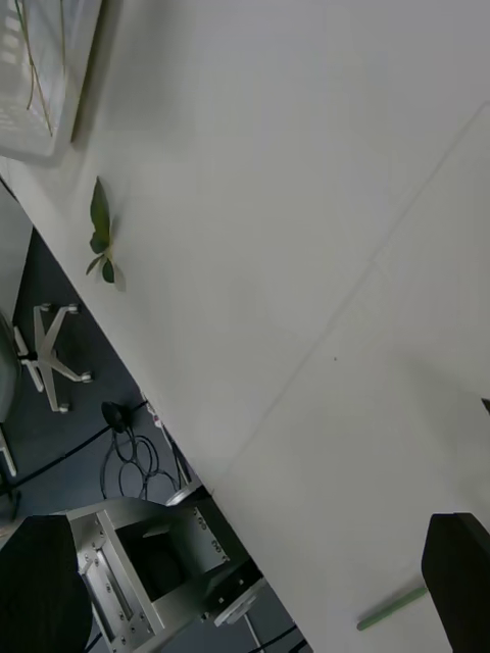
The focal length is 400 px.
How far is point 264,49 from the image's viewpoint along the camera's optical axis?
13.85 inches

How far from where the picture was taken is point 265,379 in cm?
38.3

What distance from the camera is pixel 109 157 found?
1.776 ft

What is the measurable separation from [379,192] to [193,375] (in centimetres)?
27.4

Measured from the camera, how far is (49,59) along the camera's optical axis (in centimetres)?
61.9

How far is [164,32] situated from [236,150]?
0.188m

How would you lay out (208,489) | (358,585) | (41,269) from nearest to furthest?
(358,585), (208,489), (41,269)

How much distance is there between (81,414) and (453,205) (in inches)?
95.31

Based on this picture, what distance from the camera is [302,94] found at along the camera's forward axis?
330 millimetres

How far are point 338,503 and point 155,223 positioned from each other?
1.184ft

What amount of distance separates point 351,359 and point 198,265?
199 mm

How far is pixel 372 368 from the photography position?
30.8 cm

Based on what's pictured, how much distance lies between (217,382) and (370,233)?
21.9cm

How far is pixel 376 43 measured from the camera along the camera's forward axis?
11.22 inches

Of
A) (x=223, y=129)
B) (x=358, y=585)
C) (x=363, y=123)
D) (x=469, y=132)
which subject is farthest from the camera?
(x=223, y=129)

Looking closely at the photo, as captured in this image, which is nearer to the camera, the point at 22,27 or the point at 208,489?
the point at 208,489

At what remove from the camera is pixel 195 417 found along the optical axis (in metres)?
0.461

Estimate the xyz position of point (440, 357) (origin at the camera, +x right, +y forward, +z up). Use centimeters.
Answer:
(13.7, 27.3, -2.0)

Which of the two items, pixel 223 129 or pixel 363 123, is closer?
pixel 363 123

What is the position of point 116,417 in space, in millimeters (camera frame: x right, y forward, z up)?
(-611, 1991, -447)

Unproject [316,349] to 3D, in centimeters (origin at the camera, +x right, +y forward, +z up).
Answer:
(6.5, 34.1, -1.8)

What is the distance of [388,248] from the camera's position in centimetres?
29.2
